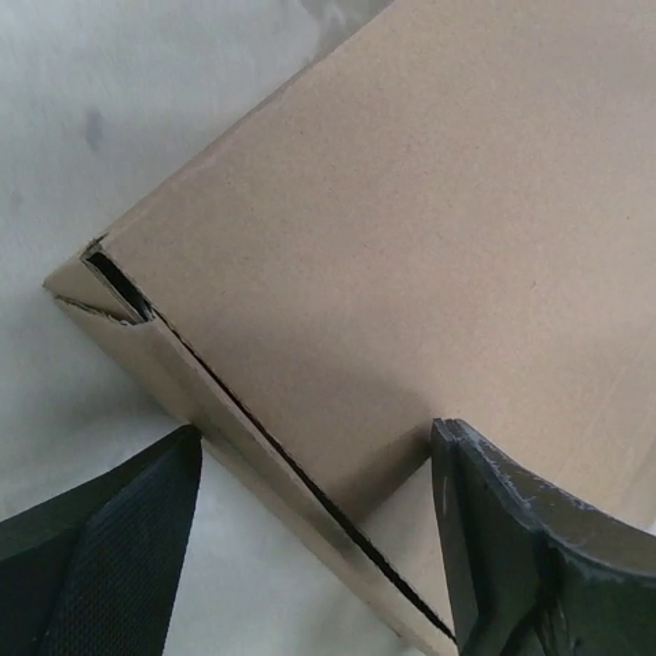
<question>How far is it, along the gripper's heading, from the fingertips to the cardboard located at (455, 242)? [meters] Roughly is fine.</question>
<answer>0.04 meters.</answer>
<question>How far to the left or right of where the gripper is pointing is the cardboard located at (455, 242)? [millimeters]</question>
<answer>35 millimeters to the right to line up with the cardboard located at (455, 242).</answer>
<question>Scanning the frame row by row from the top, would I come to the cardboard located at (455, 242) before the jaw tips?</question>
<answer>Yes.</answer>
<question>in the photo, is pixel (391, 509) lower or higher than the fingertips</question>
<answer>Pixel (391, 509) is lower in the photo.</answer>
